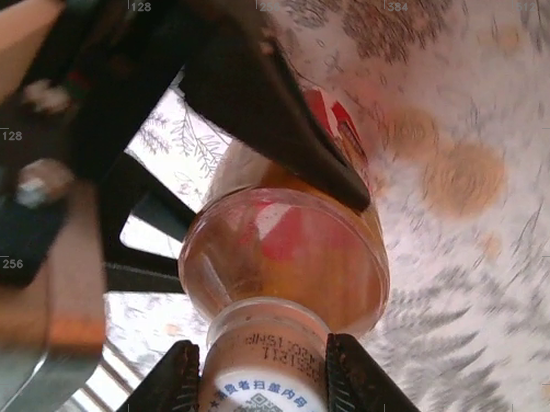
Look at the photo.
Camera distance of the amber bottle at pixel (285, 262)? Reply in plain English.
The camera depth at the amber bottle at pixel (285, 262) is 122 mm.
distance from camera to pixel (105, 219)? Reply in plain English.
Looking through the camera, pixel (105, 219) is about 140 mm away.
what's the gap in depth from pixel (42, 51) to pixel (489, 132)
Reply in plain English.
Pixel (489, 132) sits deeper in the scene than pixel (42, 51), by 155 mm.
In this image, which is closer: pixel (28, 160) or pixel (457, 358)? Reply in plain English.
Between pixel (28, 160) and pixel (457, 358), the one more in the foreground is pixel (28, 160).
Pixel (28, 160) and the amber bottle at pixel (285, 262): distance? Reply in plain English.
The 3D distance between pixel (28, 160) and the amber bottle at pixel (285, 262) comes to 81 mm.
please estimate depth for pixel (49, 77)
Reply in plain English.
Seen from the camera, pixel (49, 77) lies at a depth of 93 mm.
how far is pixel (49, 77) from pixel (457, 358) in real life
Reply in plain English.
Between pixel (457, 358) and pixel (49, 77), the distance is 285 mm.
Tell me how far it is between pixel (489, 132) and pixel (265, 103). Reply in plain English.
From pixel (489, 132) to pixel (265, 103) it is 188 mm.
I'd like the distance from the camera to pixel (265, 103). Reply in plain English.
The distance from the camera to pixel (265, 103) is 104 mm.
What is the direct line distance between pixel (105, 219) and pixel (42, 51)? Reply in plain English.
The distance from pixel (105, 219) to pixel (42, 51) is 63 mm.
